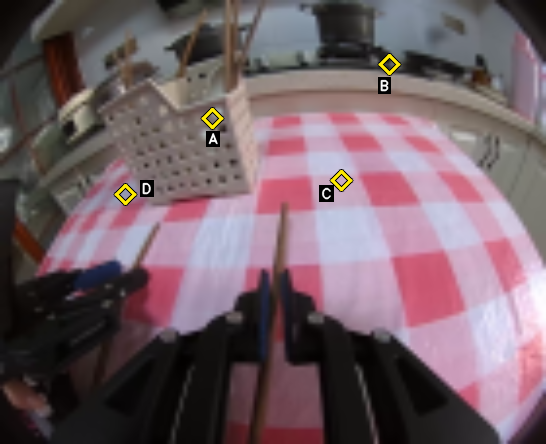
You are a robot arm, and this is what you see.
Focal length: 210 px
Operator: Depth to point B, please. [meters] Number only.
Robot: 0.424
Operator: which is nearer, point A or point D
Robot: point A
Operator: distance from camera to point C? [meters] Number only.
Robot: 0.220
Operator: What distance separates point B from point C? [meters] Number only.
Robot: 0.555
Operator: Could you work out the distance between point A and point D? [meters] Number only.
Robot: 0.247
